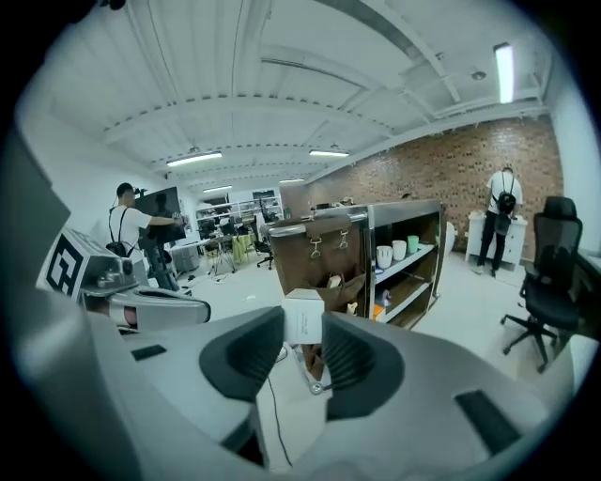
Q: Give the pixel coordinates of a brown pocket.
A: (340, 283)
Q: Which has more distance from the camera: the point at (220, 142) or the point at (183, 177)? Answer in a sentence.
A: The point at (183, 177) is deeper.
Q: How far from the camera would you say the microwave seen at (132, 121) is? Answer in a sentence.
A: I can't see the microwave here.
